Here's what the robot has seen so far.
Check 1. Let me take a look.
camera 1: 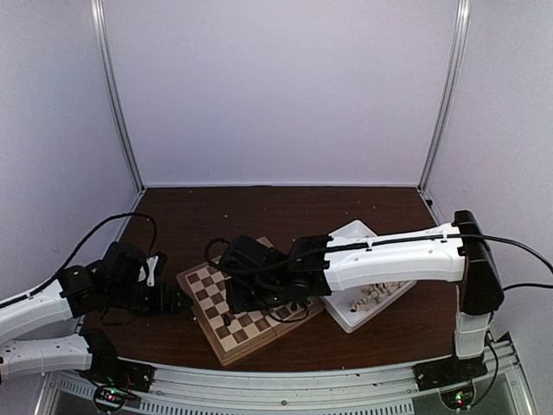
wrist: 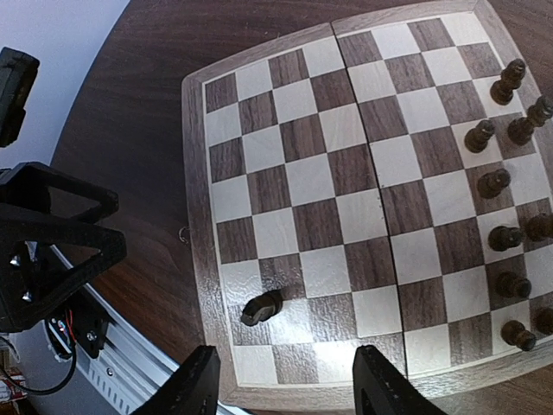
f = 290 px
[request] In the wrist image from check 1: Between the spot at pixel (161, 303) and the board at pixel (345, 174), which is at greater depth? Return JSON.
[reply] {"estimate": "spot at pixel (161, 303)"}
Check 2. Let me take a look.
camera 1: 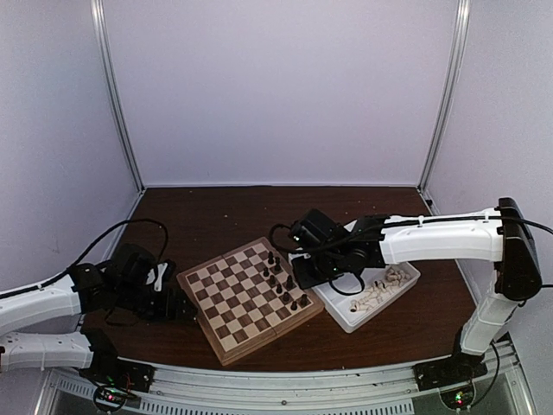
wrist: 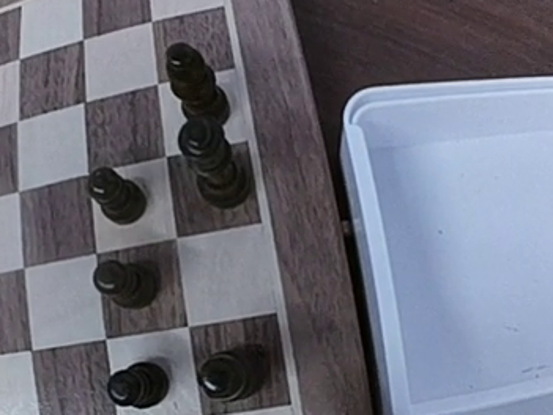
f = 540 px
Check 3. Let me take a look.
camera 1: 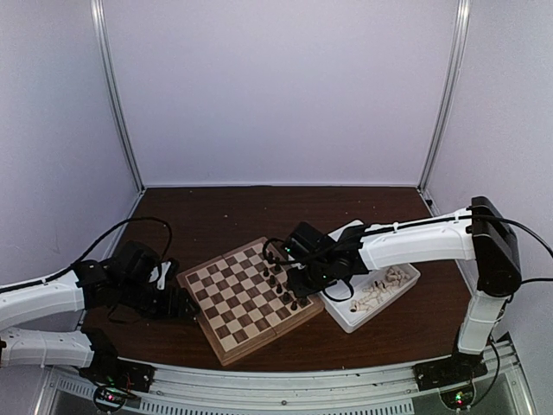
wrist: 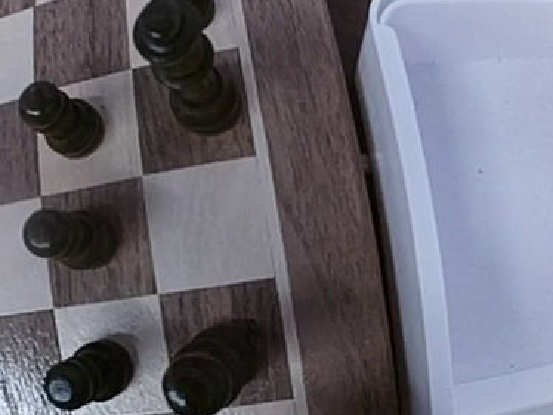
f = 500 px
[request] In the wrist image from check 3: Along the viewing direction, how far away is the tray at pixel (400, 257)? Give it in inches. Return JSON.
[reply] {"estimate_in": 4.6}
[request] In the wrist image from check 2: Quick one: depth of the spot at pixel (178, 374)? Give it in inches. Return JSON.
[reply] {"estimate_in": 6.6}
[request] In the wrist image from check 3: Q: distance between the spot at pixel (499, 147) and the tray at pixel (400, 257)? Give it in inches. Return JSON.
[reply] {"estimate_in": 2.3}
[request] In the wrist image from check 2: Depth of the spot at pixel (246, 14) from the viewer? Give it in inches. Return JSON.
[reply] {"estimate_in": 8.1}
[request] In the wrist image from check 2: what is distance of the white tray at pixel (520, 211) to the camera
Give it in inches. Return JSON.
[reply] {"estimate_in": 7.8}
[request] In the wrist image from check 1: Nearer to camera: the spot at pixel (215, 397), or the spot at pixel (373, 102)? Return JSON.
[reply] {"estimate": "spot at pixel (215, 397)"}
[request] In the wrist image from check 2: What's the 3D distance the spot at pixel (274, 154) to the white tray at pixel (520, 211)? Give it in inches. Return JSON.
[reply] {"estimate_in": 3.9}
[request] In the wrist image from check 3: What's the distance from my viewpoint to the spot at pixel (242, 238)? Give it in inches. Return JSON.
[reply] {"estimate_in": 4.9}
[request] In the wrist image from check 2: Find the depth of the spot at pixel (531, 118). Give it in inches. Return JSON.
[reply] {"estimate_in": 7.6}
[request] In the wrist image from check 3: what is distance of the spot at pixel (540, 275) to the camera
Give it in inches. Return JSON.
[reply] {"estimate_in": 5.5}
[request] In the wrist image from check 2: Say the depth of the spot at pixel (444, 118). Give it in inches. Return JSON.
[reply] {"estimate_in": 7.4}
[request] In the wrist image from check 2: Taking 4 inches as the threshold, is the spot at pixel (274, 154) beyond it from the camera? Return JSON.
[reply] {"estimate": true}
